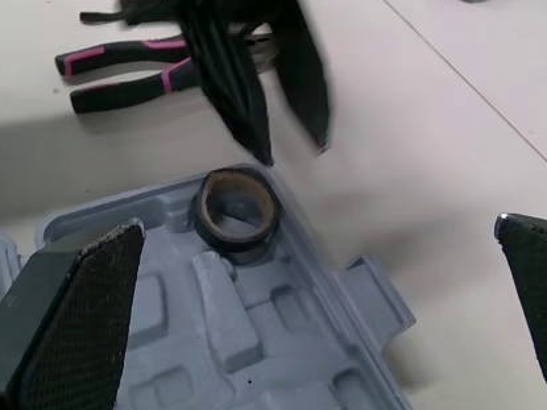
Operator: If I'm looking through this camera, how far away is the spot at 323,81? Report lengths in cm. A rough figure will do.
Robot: Somewhere near 23 cm.
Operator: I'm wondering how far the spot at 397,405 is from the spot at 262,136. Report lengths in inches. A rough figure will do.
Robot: That's roughly 5 in.
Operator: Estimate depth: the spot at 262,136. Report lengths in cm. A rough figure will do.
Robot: 21 cm or so.
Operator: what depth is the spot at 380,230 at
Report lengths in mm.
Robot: Around 290 mm.
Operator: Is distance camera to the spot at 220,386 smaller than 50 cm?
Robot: Yep
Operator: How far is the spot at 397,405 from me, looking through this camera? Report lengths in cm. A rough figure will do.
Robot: That's 21 cm.
